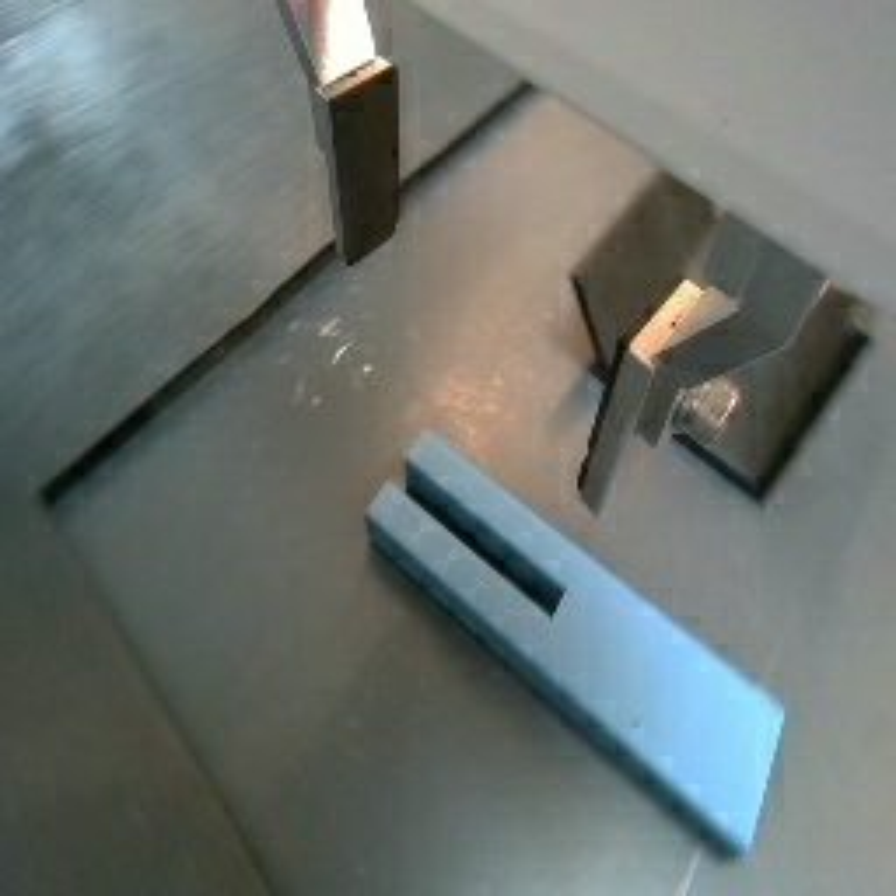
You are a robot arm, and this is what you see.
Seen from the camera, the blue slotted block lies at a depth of 7.4 inches.
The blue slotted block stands 0.6 inches high.
